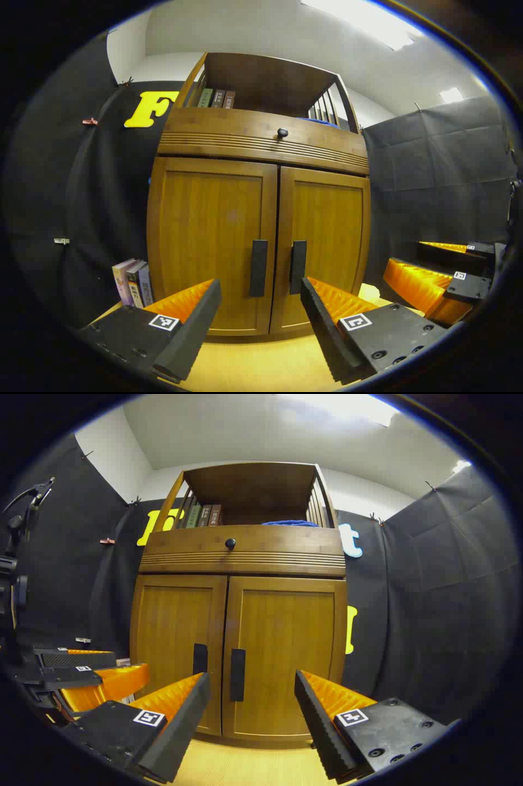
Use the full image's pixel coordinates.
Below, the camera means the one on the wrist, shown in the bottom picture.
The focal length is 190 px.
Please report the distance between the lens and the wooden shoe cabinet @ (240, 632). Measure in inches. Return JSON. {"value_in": 15.3}
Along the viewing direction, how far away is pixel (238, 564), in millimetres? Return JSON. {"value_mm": 430}
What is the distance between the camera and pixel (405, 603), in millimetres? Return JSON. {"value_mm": 844}
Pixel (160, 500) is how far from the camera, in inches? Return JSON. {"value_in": 38.5}
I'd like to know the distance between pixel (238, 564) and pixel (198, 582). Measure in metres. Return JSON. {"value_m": 0.111}
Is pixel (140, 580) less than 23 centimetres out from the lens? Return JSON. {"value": false}
